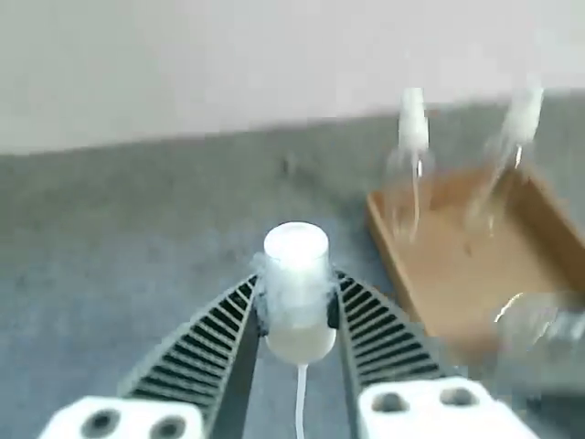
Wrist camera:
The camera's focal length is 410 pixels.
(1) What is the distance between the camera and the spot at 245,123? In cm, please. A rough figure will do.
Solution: 52 cm.
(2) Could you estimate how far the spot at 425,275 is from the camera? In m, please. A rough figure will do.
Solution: 0.36 m.
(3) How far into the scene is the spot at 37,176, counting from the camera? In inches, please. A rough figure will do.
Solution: 20 in.
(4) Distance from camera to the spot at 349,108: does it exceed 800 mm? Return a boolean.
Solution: False
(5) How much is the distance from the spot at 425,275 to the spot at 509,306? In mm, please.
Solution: 69 mm.
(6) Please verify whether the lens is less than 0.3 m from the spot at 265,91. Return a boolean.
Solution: False
